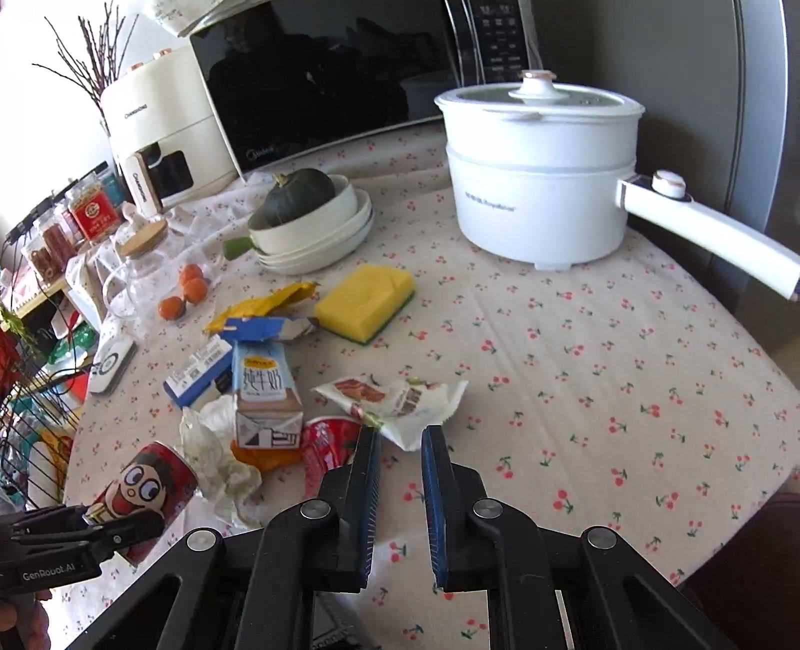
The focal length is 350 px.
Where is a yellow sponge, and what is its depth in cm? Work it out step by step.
Pixel: (368, 300)
Endpoints: (333, 332), (397, 269)
Apparent size = sqrt((397 - 333)^2 + (332 - 269)^2) = 90 px
Real size: about 9.0 cm
Distance from the camera = focal length * real size / apparent size = 350 * 9.0 / 90 = 35.0 cm
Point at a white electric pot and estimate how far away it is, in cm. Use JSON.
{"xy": [540, 170], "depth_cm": 26.3}
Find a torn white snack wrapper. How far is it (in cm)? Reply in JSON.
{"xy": [400, 400], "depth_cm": 24.4}
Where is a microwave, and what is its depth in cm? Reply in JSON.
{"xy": [325, 75], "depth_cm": 38.7}
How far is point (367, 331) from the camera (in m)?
0.314
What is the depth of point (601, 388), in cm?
23.6
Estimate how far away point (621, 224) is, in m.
0.318
